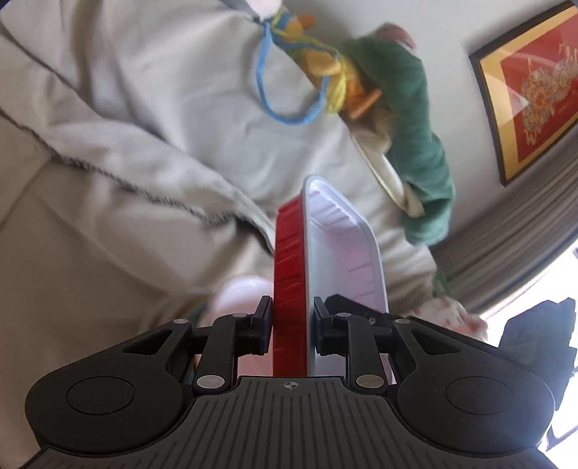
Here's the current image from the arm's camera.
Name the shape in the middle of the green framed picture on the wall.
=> The framed picture is red, not green.
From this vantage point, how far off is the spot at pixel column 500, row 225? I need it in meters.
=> Approximately 1.011 m
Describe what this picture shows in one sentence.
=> A black gripper is in front of a red and white object, with rumpled pale fabric behind it, a green item and a yellow item with a blue loop near the top, and a framed red picture on the wall.
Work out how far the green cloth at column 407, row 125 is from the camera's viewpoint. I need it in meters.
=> Approximately 0.466 m
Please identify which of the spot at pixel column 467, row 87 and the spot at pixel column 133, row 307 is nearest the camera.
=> The spot at pixel column 133, row 307
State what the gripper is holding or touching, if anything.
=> The gripper appears to be holding a red and white object between its black fingers.
